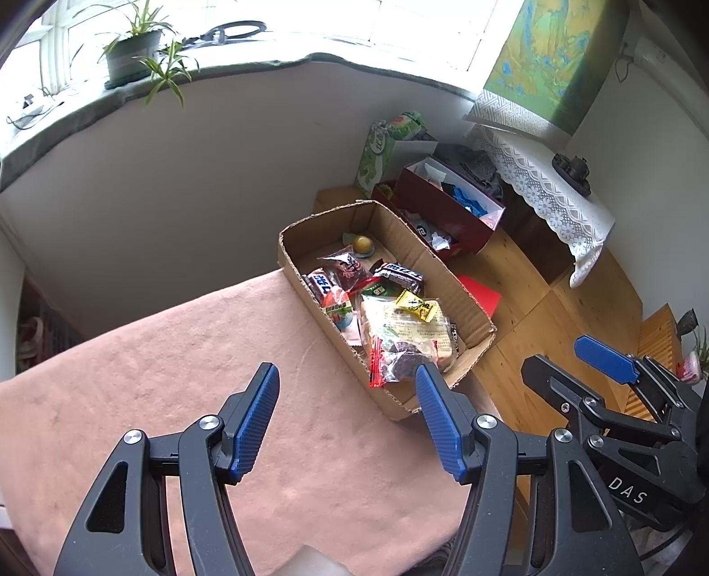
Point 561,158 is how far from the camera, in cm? 88.8
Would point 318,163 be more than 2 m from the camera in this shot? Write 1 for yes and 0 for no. 0
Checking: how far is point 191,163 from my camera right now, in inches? 21.0
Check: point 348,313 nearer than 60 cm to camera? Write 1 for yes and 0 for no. 1
